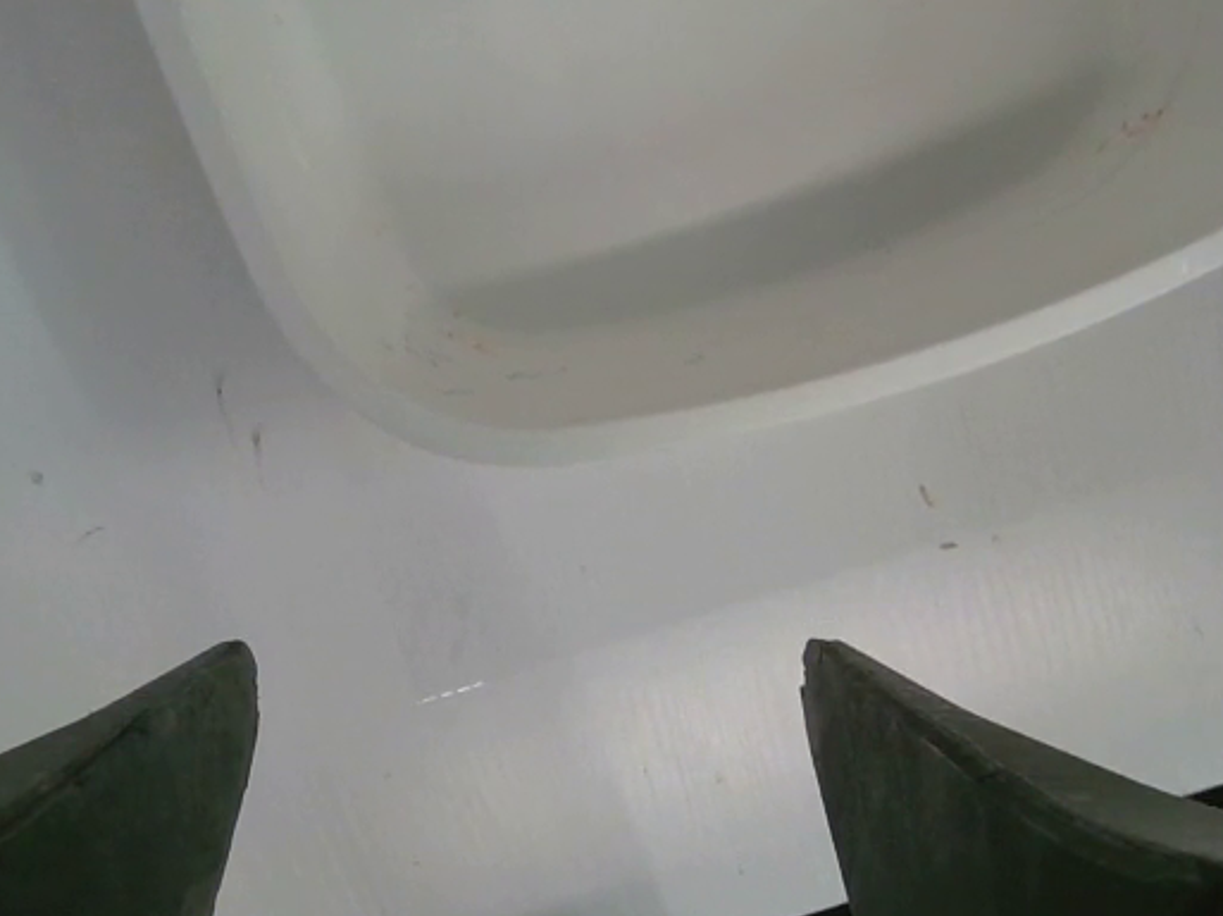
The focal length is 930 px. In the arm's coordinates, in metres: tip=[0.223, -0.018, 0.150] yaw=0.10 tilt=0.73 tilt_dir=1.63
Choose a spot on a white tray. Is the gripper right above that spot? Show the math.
White tray: at (551, 213)
Where the gripper would land: (518, 541)
Offset right in the picture: about 0.011 m
Offset up in the picture: about 0.096 m
Picture right, in the arm's axes = (cos(yaw), sin(yaw)) = (cos(0.10), sin(0.10)) = (0.995, 0.100)
Picture up, in the arm's axes = (-sin(yaw), cos(yaw)) = (-0.100, 0.995)
Move = offset right * picture right + offset up * picture up = 0.011 * (0.995, 0.100) + 0.096 * (-0.100, 0.995) = (0.001, 0.097) m
New position = tip + move = (0.223, -0.018) + (0.001, 0.097) = (0.224, 0.079) m
Length of the move = sqrt(0.001^2 + 0.097^2) = 0.097 m
Lined up (within 0.02 m)? 0.097 >= 0.02, so no
